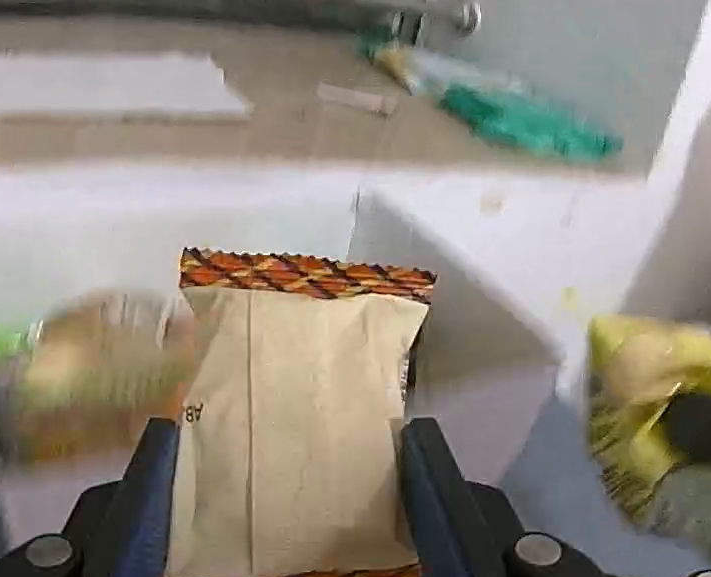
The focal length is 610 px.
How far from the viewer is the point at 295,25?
95.8 centimetres

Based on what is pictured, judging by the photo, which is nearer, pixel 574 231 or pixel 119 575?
pixel 119 575

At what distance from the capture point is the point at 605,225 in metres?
0.721

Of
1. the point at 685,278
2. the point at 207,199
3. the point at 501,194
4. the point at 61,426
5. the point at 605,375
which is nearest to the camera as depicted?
the point at 605,375

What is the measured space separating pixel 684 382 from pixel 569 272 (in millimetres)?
601

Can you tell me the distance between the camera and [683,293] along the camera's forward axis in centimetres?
97.6

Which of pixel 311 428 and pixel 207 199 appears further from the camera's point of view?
pixel 207 199

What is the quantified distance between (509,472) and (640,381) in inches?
10.09

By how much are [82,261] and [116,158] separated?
8.4 centimetres

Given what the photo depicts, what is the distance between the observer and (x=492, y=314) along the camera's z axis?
0.357 metres

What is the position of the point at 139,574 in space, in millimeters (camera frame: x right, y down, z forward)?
(-31, 43, 79)

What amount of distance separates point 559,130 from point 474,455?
0.490 metres

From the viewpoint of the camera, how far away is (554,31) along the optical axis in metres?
0.812

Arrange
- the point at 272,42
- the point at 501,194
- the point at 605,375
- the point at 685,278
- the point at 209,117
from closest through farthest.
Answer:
the point at 605,375 → the point at 209,117 → the point at 501,194 → the point at 272,42 → the point at 685,278

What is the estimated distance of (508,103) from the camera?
692 millimetres

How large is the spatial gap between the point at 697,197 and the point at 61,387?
886 millimetres

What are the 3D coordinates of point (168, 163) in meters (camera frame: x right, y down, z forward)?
(-0.131, -0.089, 0.415)

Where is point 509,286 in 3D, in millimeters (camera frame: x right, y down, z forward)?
(177, -2, 690)

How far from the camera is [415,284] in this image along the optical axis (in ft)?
0.460

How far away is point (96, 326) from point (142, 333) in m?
0.021

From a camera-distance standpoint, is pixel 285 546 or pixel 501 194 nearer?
pixel 285 546

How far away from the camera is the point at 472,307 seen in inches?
14.63

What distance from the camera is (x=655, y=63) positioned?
678mm
